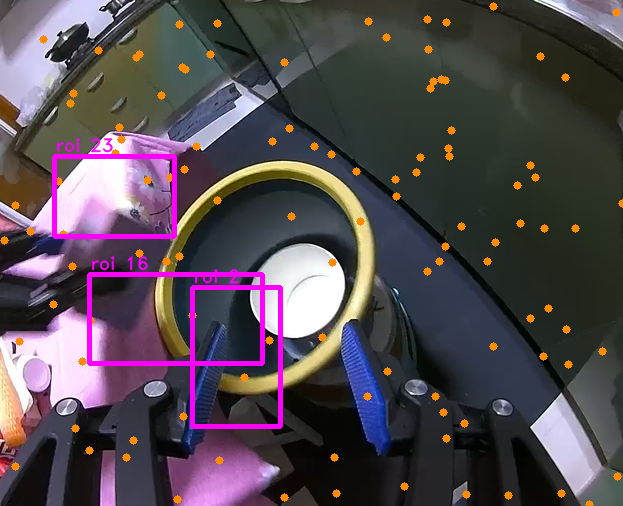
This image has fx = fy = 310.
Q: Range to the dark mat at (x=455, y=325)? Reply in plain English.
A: 77.7 centimeters from the camera.
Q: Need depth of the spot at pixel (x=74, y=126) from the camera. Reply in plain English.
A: 131.3 centimeters.
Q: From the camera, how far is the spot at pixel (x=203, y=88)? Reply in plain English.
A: Somewhere near 167.9 centimeters.
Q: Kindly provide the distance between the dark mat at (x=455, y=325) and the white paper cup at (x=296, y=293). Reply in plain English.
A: roughly 56.7 centimeters
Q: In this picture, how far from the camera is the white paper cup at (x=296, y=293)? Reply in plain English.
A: Around 43.5 centimeters.
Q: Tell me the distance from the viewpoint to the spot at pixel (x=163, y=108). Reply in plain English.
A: Around 161.7 centimeters.
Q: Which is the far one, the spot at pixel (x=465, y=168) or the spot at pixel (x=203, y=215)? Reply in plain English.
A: That's the spot at pixel (x=465, y=168).
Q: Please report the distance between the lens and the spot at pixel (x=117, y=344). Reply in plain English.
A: That's 24.1 centimeters.
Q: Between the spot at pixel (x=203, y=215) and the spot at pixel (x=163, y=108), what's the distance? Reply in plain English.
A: About 174.1 centimeters.
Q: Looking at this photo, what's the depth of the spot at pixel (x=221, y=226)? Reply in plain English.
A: I'd say 35.8 centimeters.
